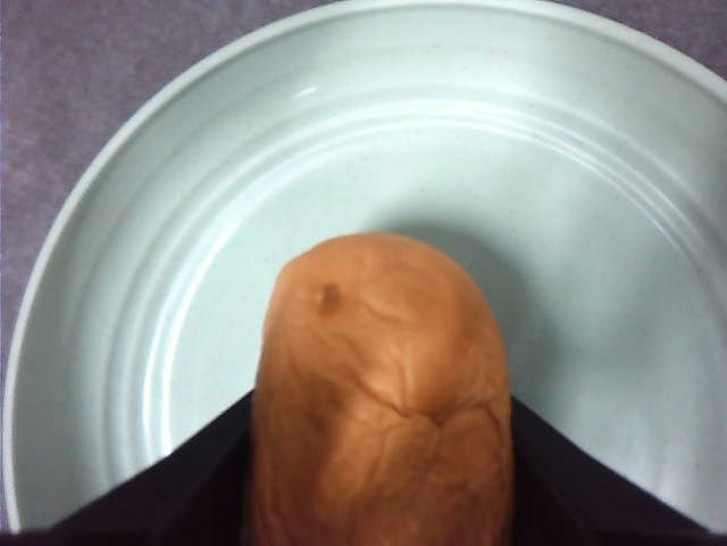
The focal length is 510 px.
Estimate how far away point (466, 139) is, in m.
0.127
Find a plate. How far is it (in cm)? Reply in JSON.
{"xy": [528, 137], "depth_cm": 12.3}
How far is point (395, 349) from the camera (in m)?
0.086
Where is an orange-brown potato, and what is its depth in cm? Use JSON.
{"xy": [382, 440], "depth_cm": 8.2}
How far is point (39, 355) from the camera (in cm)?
13.2
